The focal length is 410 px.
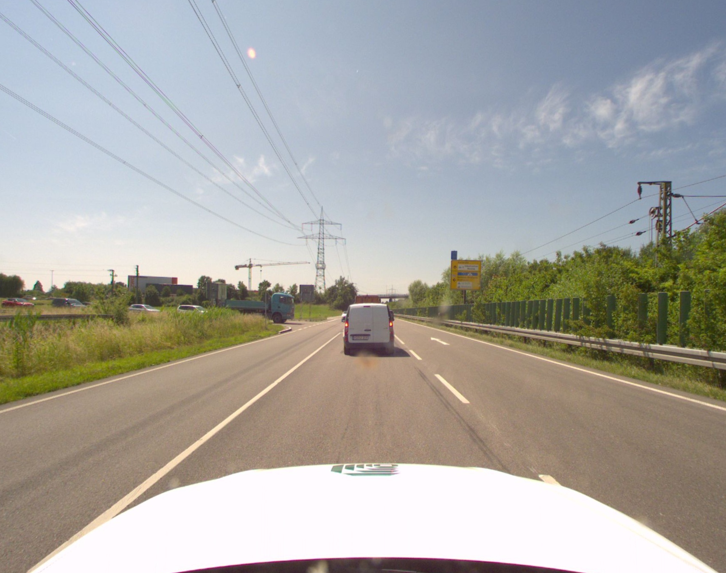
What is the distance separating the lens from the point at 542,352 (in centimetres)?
1421

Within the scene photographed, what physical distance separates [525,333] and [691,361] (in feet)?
28.7

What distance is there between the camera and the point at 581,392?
744 cm

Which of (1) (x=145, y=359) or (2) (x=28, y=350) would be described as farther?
(1) (x=145, y=359)

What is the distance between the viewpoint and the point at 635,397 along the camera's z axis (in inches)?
274

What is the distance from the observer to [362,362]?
11742mm

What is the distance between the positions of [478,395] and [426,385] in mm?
1248

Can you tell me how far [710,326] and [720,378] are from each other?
1.00m

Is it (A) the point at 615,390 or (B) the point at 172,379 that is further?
(B) the point at 172,379

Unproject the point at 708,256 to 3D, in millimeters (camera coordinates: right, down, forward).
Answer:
(10030, -842, 12127)

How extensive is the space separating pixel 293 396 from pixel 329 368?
3.54 meters

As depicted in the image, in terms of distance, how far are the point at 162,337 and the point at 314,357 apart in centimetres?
843

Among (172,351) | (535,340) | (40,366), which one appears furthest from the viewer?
(535,340)

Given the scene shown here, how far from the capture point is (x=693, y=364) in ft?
27.9

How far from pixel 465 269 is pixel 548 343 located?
64.1 feet

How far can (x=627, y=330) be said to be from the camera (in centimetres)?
1090

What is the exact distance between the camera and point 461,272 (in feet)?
115

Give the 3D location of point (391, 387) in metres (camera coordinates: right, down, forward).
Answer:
(0.56, 1.97, 7.98)

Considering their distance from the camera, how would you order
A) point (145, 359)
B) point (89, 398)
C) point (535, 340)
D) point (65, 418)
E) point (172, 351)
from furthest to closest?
point (535, 340), point (172, 351), point (145, 359), point (89, 398), point (65, 418)

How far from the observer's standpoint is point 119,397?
739cm

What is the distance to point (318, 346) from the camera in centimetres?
1787

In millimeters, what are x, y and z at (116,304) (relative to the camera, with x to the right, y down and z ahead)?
(-19696, 1480, 32589)

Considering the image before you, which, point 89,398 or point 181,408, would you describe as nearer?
point 181,408
